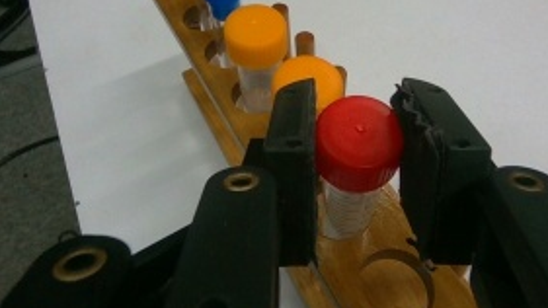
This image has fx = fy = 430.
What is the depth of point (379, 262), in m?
0.128
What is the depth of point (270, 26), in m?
0.143
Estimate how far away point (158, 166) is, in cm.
25.6
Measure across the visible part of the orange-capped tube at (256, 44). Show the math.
True size ≈ 4.2 cm
Edges: (256, 4), (256, 112)
Size in the image = 112 - 4 = 108 px
